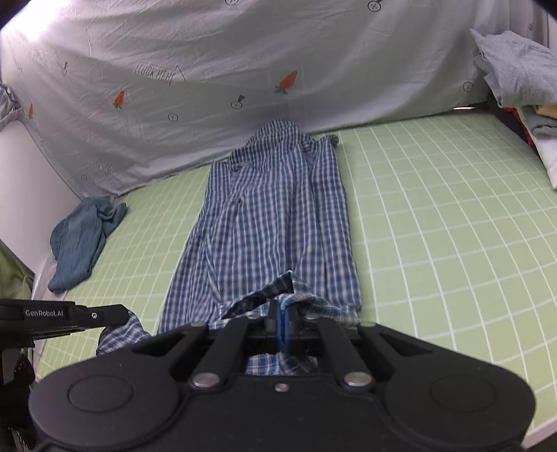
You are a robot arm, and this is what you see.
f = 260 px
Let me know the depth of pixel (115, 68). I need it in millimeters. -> Approximately 446mm.
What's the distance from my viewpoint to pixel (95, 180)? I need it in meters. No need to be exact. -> Approximately 0.78m.
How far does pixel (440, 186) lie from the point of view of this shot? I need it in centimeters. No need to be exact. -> Approximately 35cm.
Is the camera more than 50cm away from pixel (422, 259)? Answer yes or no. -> No.
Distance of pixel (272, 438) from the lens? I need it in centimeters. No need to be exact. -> Approximately 4cm.
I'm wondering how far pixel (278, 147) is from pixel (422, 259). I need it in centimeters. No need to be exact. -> Approximately 38cm.
